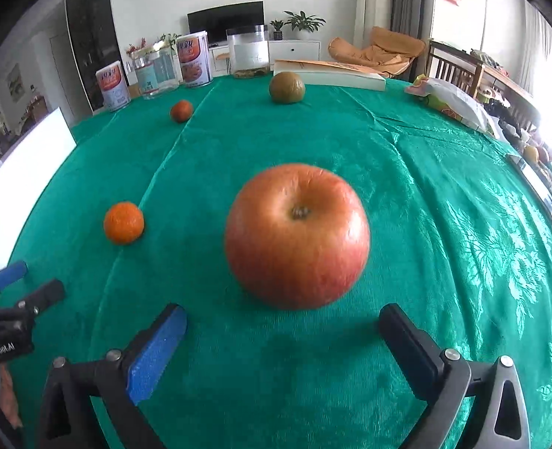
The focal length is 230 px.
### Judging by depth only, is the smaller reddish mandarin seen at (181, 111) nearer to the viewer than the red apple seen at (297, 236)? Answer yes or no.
no

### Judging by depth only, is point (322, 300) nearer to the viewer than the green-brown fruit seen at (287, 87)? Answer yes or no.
yes

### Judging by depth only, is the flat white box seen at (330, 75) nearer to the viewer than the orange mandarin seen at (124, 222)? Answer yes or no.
no

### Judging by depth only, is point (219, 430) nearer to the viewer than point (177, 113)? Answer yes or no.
yes

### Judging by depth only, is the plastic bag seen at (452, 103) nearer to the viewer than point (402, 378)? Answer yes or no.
no

